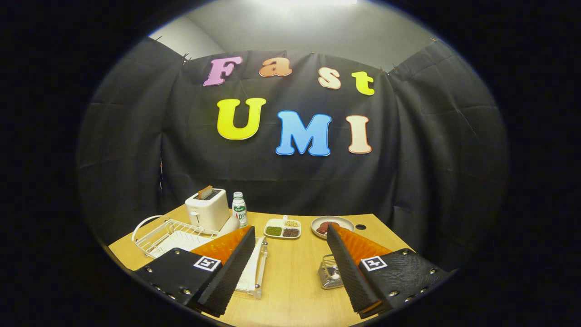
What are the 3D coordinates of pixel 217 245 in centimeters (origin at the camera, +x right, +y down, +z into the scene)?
(-6.2, 6.9, 9.3)

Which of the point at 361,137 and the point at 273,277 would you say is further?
the point at 361,137

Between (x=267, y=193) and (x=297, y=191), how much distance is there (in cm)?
18.4

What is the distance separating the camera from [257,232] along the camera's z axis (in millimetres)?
524

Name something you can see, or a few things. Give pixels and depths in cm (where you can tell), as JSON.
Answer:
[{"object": "small metal basket", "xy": [330, 271], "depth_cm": 24.3}, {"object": "dish rack", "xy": [168, 236]}]

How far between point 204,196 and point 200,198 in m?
0.033

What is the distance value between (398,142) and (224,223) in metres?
1.215

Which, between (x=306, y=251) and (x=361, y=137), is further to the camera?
(x=361, y=137)

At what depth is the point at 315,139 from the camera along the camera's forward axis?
886 mm

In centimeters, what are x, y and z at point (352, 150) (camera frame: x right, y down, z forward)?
(37.1, -14.1, 90.2)

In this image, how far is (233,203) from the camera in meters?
0.492

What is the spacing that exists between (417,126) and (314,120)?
747 millimetres

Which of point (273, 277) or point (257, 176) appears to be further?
point (257, 176)

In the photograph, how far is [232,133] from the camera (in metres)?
0.839

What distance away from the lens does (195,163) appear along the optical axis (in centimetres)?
80.8

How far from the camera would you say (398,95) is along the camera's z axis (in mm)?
836

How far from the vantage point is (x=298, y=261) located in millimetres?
374

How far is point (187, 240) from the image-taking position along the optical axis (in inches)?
14.17
